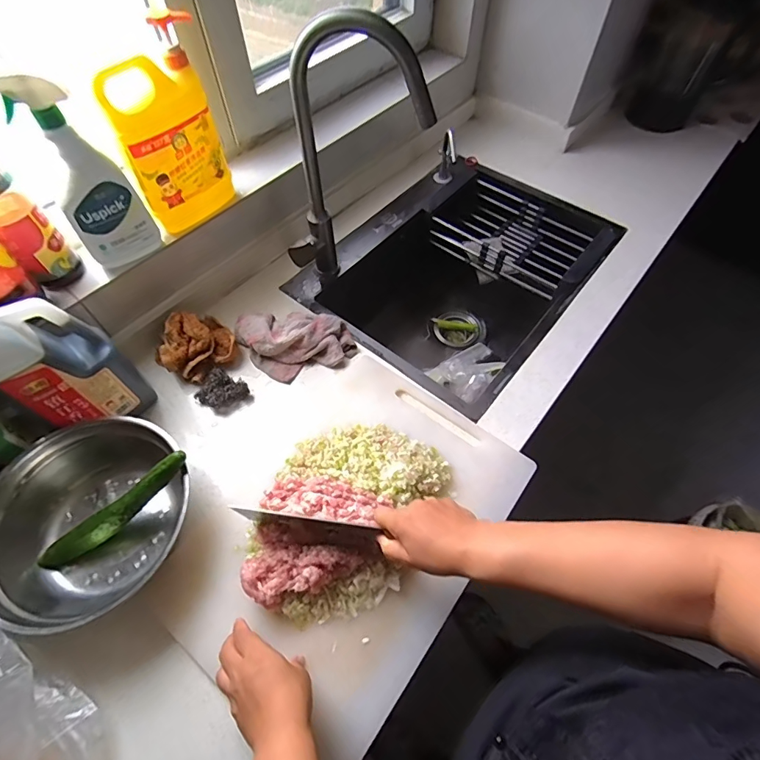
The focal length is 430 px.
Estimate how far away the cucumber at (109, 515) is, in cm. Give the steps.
Opposite edges: (42, 568), (186, 457)
Real size ≈ 24.2 cm
Size in pixels = √((186 − 42)² + (568 − 457)²) = 182 px
Depth = focal length × real size / size in pixels = 430 × 24.2 / 182 = 57.2 cm
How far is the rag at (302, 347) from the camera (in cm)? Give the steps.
Opposite edges: (238, 342), (352, 335)
Real size ≈ 20.3 cm
Size in pixels = √((352 − 238)² + (342 − 335)²) = 114 px
Depth = focal length × real size / size in pixels = 430 × 20.3 / 114 = 76.6 cm
